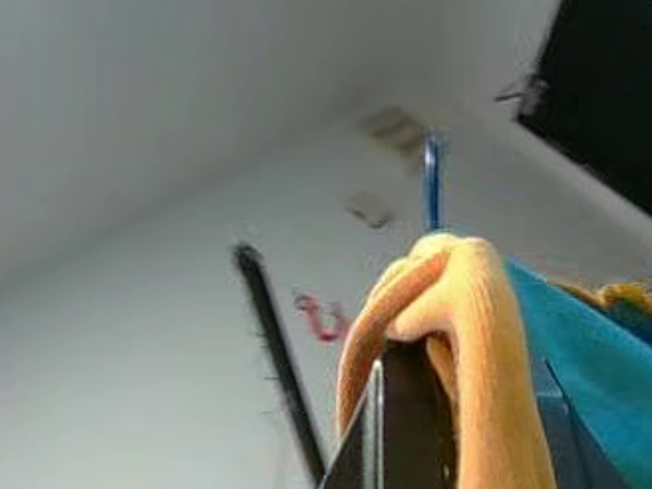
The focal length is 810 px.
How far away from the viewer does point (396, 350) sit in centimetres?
9.1

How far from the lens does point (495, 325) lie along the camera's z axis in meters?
0.079

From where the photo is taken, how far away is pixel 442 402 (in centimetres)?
8.5

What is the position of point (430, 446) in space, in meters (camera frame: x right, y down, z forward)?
(0.010, 0.020, 0.079)

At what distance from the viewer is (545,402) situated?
7.8 centimetres

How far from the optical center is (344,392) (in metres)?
0.108

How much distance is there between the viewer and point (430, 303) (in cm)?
9.1

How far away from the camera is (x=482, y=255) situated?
0.092 meters

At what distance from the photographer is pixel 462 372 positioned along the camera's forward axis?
0.261ft

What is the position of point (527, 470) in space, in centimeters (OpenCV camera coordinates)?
(1.8, 2.0, 6.9)

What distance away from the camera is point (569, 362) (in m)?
0.114
